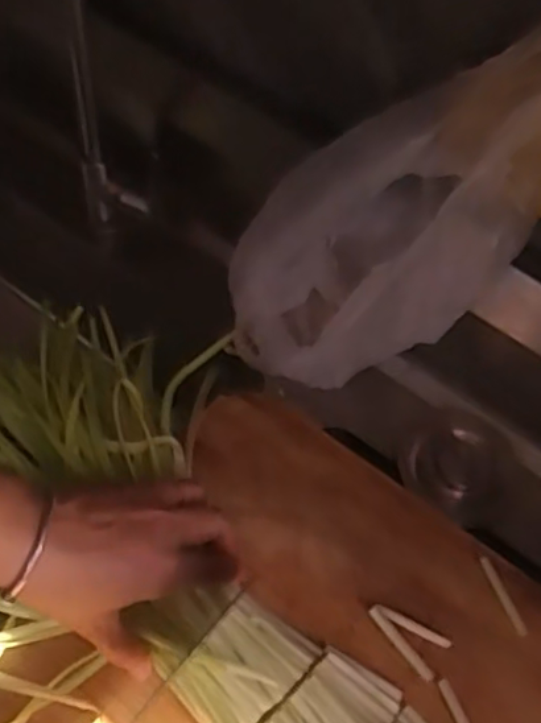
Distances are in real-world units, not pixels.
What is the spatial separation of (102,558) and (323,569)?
15.6cm

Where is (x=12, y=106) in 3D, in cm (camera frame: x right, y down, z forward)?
(-24.1, -23.8, 74.2)

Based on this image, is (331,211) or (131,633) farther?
(331,211)

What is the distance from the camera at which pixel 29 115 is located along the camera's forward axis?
739 mm

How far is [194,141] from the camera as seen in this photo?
2.071 feet

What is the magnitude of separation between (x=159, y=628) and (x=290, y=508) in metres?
0.117

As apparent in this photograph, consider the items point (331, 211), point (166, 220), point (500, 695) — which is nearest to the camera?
point (500, 695)

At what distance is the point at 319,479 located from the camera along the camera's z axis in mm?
528

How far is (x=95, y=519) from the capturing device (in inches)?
16.00

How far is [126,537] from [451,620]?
8.26 inches

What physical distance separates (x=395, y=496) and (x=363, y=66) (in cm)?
27.5

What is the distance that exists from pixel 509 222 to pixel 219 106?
26.5 centimetres

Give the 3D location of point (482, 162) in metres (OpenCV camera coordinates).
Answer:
(0.111, -0.104, 0.427)

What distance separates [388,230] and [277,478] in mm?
183

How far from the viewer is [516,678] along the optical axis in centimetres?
46.6

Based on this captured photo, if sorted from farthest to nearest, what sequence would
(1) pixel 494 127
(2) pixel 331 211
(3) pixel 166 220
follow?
(3) pixel 166 220 > (2) pixel 331 211 > (1) pixel 494 127

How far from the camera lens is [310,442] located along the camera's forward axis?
1.781 ft

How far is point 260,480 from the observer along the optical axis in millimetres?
518

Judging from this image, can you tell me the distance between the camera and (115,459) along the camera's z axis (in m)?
0.491

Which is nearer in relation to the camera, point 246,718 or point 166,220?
point 246,718

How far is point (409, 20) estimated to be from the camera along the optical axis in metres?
0.461

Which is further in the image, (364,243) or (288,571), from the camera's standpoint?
(364,243)

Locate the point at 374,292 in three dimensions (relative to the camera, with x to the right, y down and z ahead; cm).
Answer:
(6.1, -4.1, 47.4)
